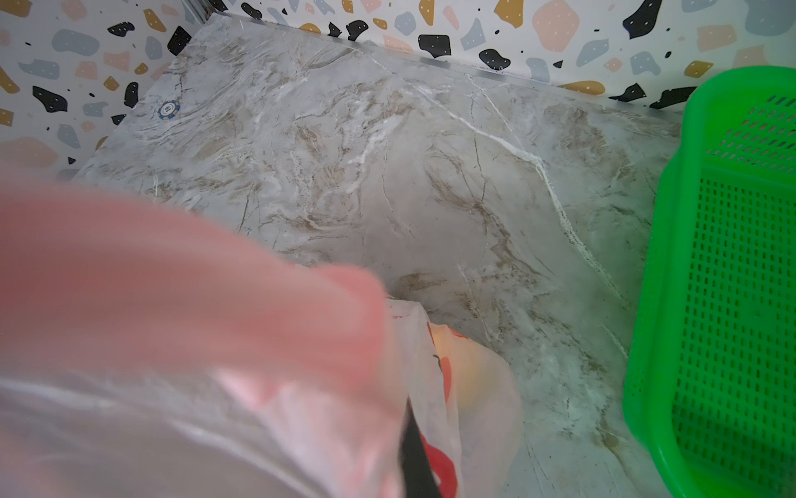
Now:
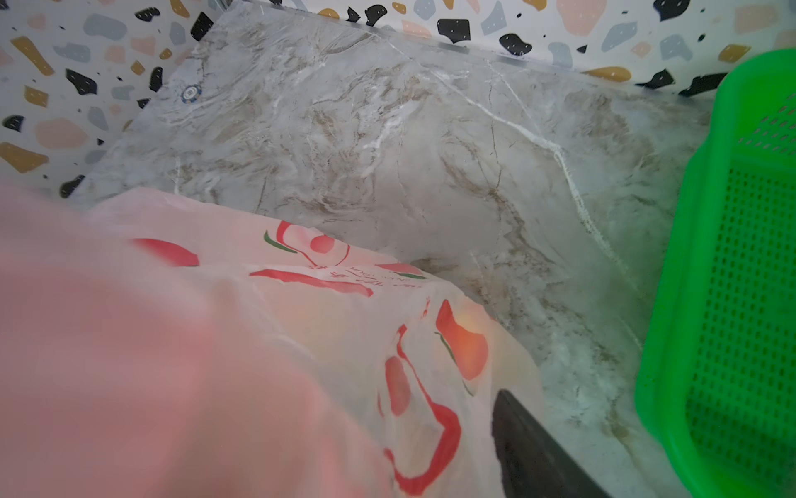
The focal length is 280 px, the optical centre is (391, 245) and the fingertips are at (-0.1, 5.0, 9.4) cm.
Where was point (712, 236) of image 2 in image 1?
[689, 248]
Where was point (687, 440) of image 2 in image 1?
[672, 447]
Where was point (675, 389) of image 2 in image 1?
[660, 399]
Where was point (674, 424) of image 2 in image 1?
[660, 431]
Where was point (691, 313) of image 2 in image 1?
[672, 322]
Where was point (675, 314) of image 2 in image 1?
[658, 326]
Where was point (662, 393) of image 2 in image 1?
[650, 406]
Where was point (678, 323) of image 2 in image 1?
[662, 334]
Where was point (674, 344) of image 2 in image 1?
[658, 356]
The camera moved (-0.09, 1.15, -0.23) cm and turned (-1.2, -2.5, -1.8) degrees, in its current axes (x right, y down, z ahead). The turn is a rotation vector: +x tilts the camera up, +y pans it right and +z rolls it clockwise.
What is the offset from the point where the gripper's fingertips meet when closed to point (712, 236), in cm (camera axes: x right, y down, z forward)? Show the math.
Match in image 1: (689, 248)
Lens distortion: small
Without the rotation = (689, 248) rotated by (1.2, 2.5, 1.8) degrees = (716, 252)
Parallax in y = 252 - 236 = 16 px
Pixels from centre = 252 - 245 = 7 px
Depth = (focal length * move down - pixels from centre * move ahead) / parallax = (280 * 1.15 - 7 * (-0.23)) / 16 = (322 - (-1.61)) / 16 = 323.61 / 16 = 20.2 cm
Right of the camera ≈ 23.3 cm
Down from the camera ≈ -0.6 cm
From the fingertips = (right, down, depth) - fingertips = (23.3, -0.6, 20.2) - (-0.1, 5.0, 9.4) = (23.4, -5.6, 10.8) cm
Would the fingertips close on that exact spot? no
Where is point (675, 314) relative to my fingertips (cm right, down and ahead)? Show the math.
Match in image 1: (658, 326)
Lens distortion: small
Without the rotation = (658, 326) rotated by (1.2, 2.5, 1.8) degrees = (678, 332)
Parallax in y = 332 - 314 = 18 px
Pixels from centre = 332 - 245 = 87 px
Depth = (focal length * move down - pixels from centre * move ahead) / parallax = (280 * 1.15 - 87 * (-0.23)) / 18 = (322 - (-20.01)) / 18 = 342.01 / 18 = 19.0 cm
Right of the camera ≈ 19.4 cm
Down from the camera ≈ 4.4 cm
From the fingertips = (right, down, depth) - fingertips = (19.4, 4.4, 19.0) - (-0.1, 5.0, 9.4) = (19.5, -0.6, 9.6) cm
Would the fingertips close on that exact spot? no
